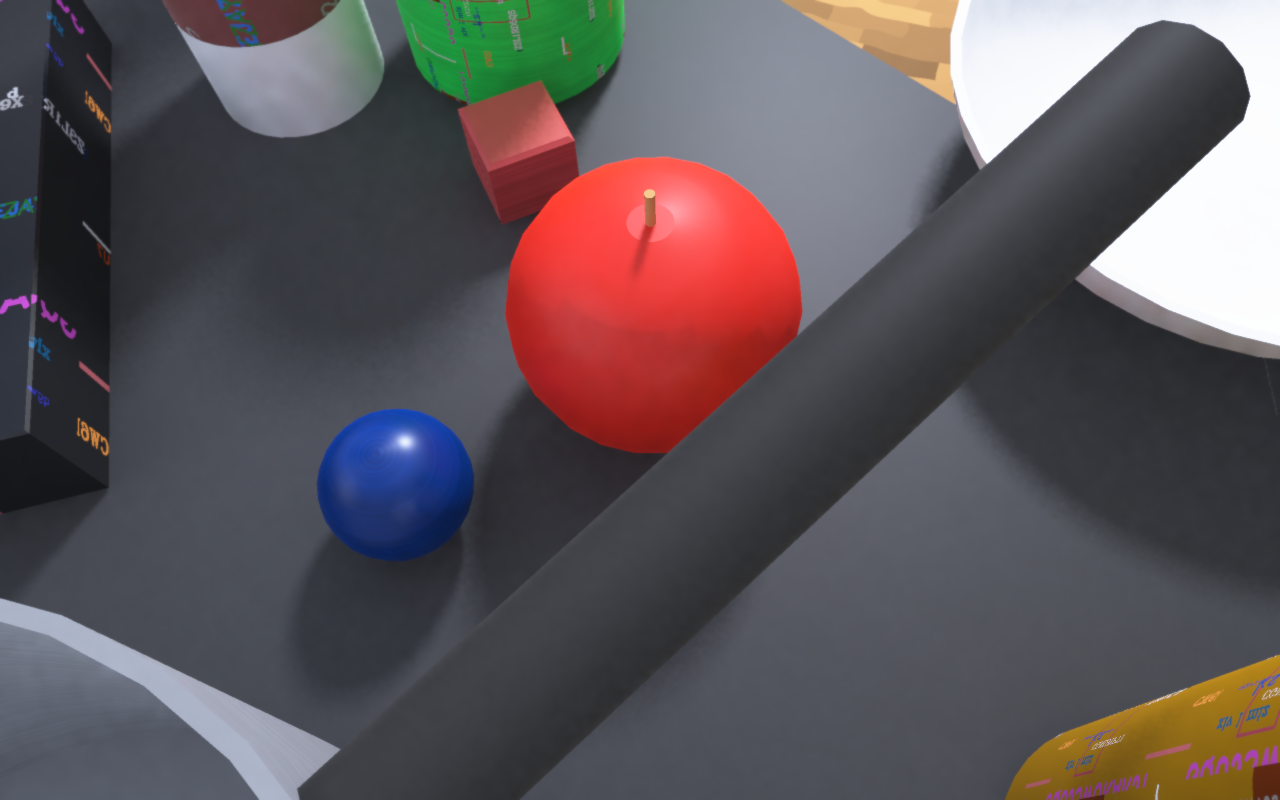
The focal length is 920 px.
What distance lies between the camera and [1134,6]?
320mm

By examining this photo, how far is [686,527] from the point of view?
0.404 feet

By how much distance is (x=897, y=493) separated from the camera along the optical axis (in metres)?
0.258

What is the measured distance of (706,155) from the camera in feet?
1.037

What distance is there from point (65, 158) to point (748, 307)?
0.225 m

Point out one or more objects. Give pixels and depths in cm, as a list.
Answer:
- ball [395, 484]: 22.3 cm

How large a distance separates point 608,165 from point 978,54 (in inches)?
5.48

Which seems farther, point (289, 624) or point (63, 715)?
point (289, 624)

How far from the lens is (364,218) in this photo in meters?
0.308

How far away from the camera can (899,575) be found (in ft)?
0.811

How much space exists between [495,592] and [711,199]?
0.387ft

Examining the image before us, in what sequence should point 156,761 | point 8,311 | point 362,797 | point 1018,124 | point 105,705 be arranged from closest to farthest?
point 362,797
point 105,705
point 156,761
point 8,311
point 1018,124

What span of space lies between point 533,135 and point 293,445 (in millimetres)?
118

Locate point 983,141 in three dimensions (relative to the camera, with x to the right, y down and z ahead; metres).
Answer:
(0.096, -0.072, 0.256)

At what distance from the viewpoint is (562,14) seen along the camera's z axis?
0.292 m

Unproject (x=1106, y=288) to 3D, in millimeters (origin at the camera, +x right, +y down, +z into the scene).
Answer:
(122, -29, 241)

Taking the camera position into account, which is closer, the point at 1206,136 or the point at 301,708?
the point at 1206,136

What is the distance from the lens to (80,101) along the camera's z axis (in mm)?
310
